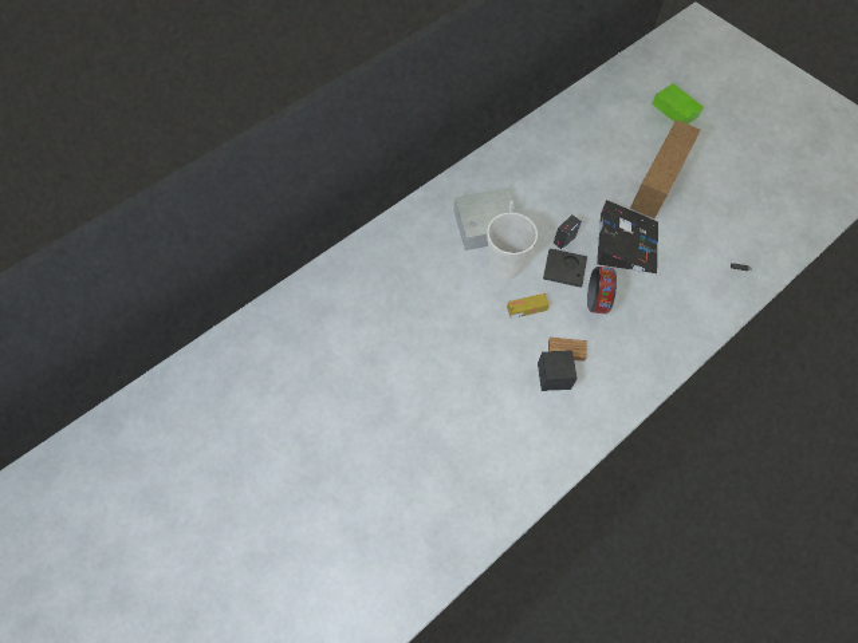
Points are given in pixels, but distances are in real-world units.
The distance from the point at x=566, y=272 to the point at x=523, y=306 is 12.2cm.
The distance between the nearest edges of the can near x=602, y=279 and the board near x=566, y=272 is 1.1cm.
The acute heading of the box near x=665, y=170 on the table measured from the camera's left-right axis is 60 deg.
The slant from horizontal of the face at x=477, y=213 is 0 deg.
